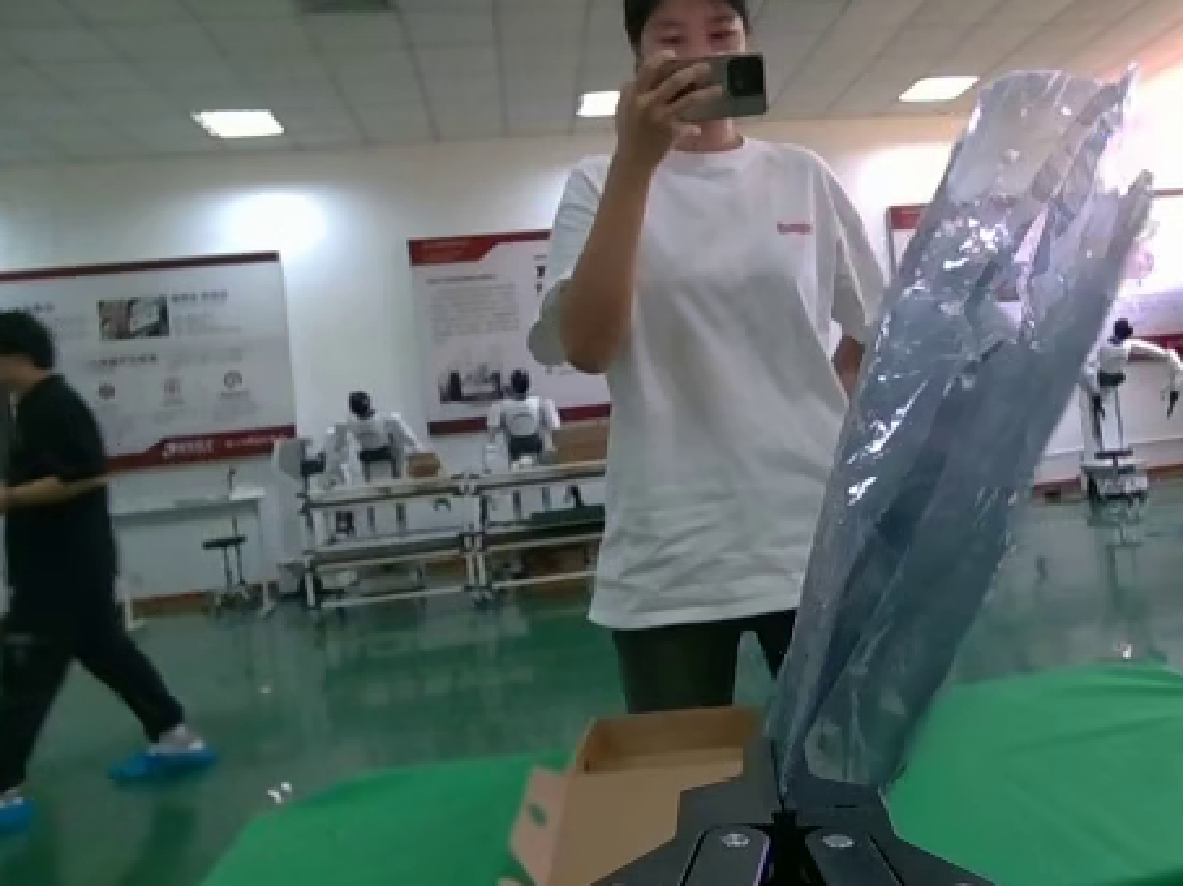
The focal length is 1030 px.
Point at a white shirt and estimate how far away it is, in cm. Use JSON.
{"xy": [728, 402], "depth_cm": 135.6}
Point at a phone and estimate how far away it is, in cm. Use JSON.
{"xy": [738, 71], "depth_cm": 123.2}
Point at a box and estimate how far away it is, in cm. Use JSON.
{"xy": [590, 819], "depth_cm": 101.5}
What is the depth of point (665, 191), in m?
1.42
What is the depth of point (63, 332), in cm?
794.6
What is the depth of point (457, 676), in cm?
519.8
